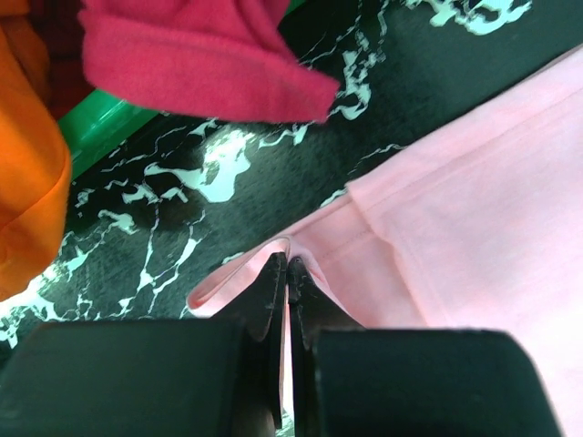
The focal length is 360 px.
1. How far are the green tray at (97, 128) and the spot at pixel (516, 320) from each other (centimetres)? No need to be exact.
About 21 cm.
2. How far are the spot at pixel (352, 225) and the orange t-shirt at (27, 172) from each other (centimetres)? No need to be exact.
About 14 cm.
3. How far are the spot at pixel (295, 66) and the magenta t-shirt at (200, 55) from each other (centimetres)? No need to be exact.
About 3 cm.
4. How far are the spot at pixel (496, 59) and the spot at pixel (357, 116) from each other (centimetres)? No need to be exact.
About 7 cm.
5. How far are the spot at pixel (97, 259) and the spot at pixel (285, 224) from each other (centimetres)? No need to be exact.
About 11 cm.
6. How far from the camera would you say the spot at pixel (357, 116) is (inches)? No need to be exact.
I'd estimate 7 in.
